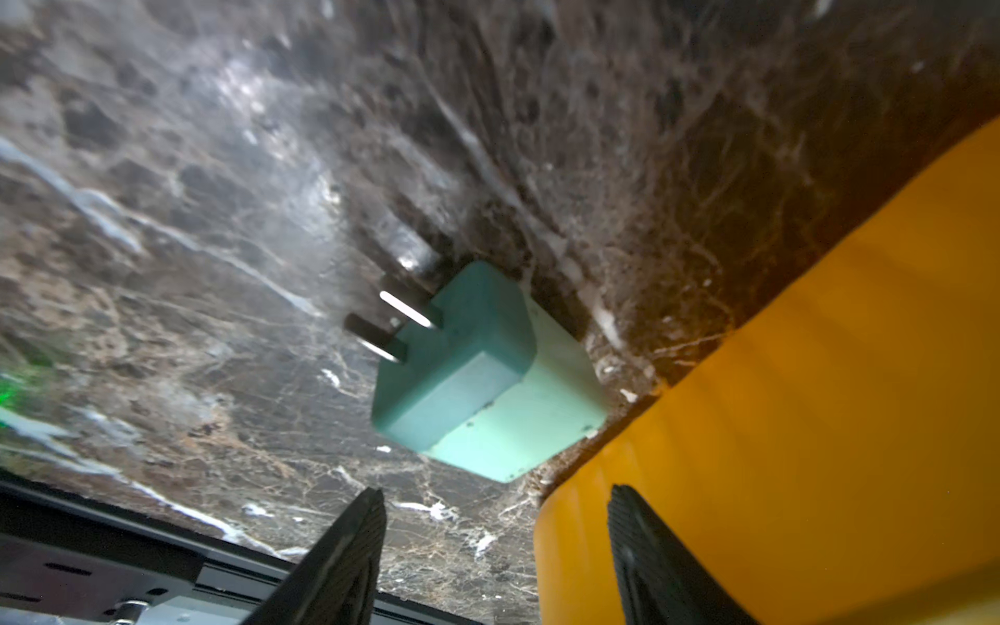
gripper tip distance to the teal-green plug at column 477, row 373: 45 mm.
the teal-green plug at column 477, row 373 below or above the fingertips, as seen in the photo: Above.
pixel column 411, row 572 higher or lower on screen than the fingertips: Lower.
